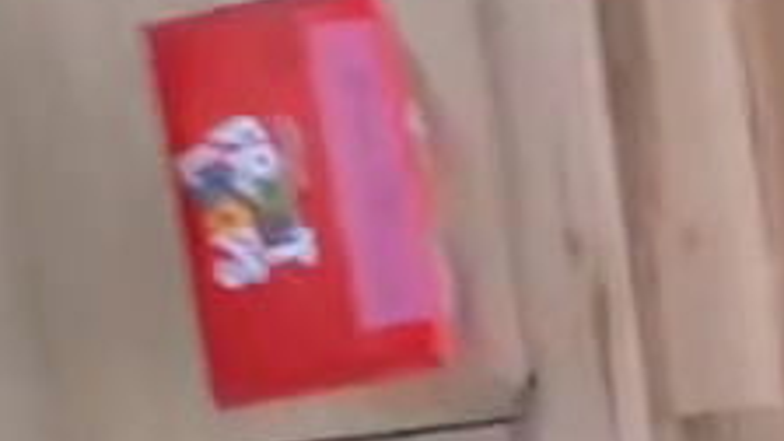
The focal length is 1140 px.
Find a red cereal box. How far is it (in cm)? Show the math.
Pixel: (295, 141)
Opposite edges: (182, 213), (430, 168)
Size in pixels = √((430 - 182)² + (213 - 168)²) = 252 px
Real size ≈ 4.5 cm
Depth = focal length × real size / size in pixels = 1140 × 4.5 / 252 = 20.4 cm
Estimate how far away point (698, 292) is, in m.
0.365
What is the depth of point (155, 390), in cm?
32.8
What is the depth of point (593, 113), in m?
0.367
